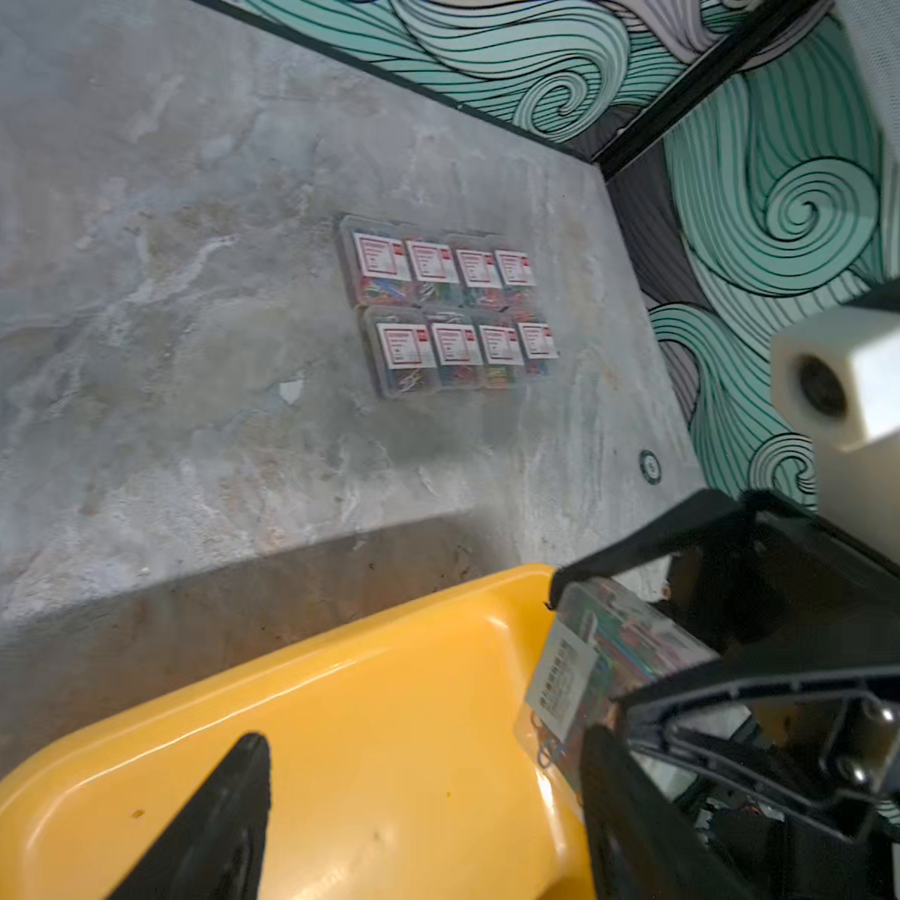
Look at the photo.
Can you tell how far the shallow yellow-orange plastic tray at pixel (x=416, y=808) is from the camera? Approximately 315 millimetres
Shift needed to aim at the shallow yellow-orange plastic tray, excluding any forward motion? Left: 5 millimetres / down: 236 millimetres
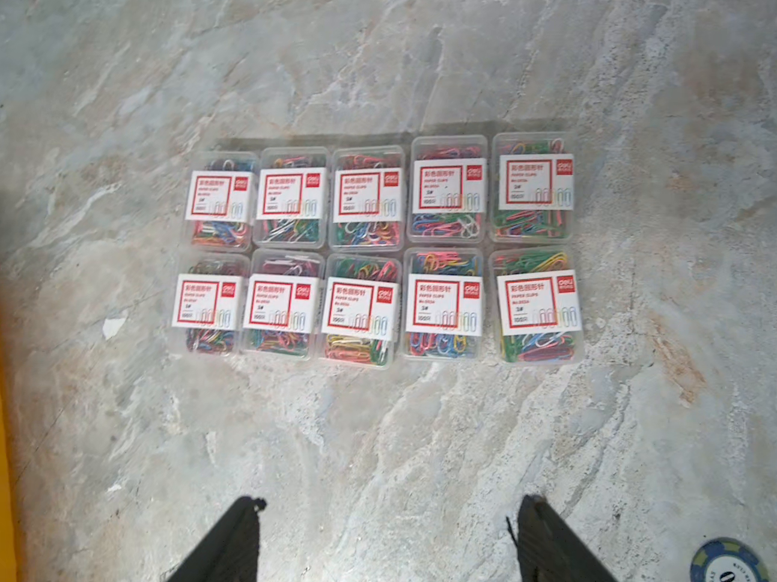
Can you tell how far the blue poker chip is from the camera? Approximately 237 millimetres
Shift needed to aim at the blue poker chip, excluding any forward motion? Right: 202 millimetres / down: 156 millimetres
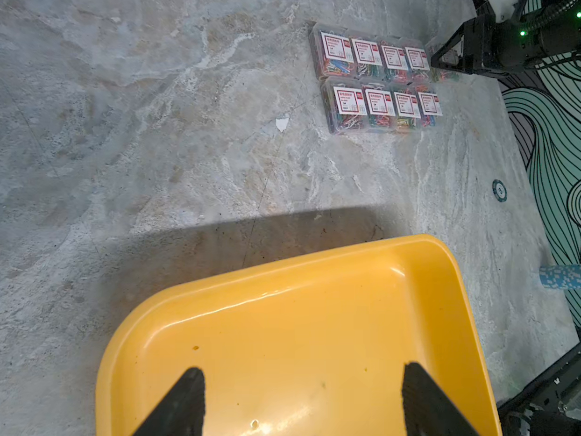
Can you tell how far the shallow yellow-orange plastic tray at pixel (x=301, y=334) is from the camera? Approximately 314 millimetres
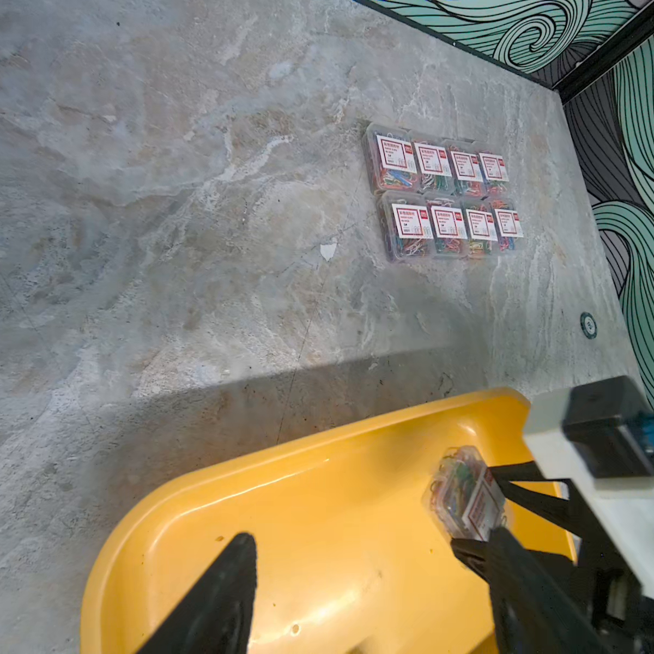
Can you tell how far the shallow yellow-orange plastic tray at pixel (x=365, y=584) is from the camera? Approximately 292 millimetres
